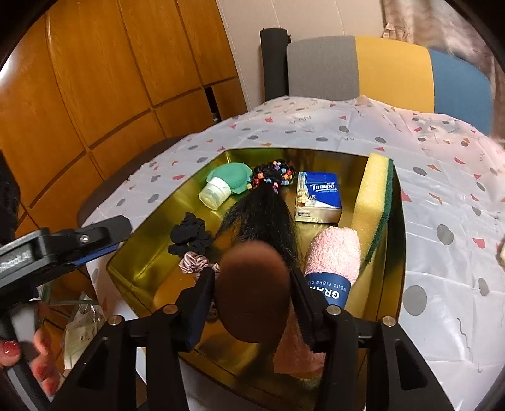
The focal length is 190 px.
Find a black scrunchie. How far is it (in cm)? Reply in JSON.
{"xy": [189, 236], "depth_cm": 21.1}
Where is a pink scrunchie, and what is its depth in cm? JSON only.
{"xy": [196, 264], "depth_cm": 18.4}
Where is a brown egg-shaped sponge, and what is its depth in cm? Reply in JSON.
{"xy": [252, 291], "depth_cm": 9.7}
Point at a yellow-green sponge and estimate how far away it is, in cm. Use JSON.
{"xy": [374, 202], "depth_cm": 13.0}
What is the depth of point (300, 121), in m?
0.482
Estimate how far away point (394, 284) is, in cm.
11.1
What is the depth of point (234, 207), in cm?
23.0
